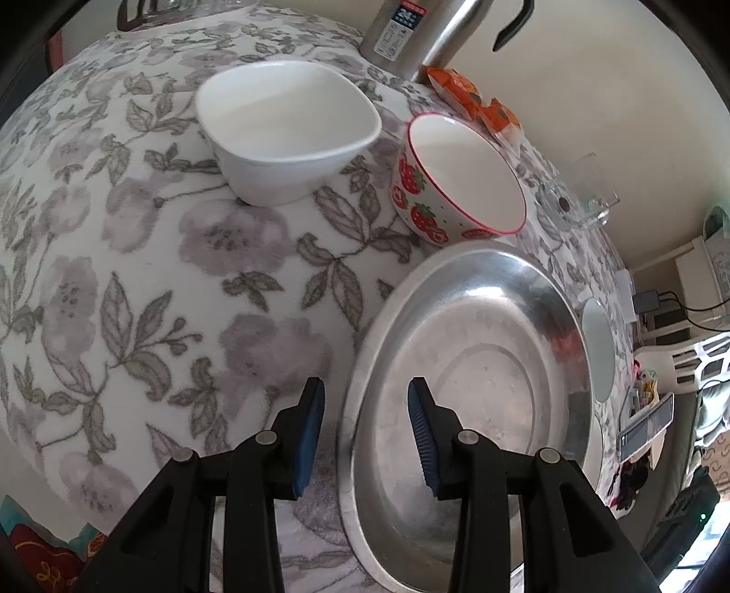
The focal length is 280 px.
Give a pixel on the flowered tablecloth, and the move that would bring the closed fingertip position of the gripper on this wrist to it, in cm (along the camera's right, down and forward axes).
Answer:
[137, 273], offset (-14.0, -6.0, 0.0)

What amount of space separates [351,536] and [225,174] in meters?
0.203

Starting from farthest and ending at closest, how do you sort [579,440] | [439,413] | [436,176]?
[436,176]
[579,440]
[439,413]

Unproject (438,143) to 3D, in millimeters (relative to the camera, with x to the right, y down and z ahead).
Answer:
(66, -151, 207)

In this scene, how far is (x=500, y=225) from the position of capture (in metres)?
0.189

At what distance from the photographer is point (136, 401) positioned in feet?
0.379

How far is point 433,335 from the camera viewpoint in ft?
0.527

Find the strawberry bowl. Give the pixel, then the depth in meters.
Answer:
(456, 182), 0.246 meters

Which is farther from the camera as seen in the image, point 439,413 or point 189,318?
point 189,318

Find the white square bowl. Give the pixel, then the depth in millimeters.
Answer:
(287,132), 190 millimeters

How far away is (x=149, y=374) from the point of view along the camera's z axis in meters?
0.123

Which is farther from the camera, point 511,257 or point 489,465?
point 511,257

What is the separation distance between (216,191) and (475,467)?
206 mm

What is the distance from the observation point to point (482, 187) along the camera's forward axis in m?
0.221

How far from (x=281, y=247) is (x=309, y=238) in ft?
0.066

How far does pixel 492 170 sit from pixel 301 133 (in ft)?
0.549

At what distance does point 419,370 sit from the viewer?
153 mm

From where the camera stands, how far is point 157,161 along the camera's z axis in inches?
5.72

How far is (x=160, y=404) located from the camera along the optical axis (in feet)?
0.399

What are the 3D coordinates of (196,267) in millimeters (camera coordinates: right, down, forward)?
(-101, -28, 147)
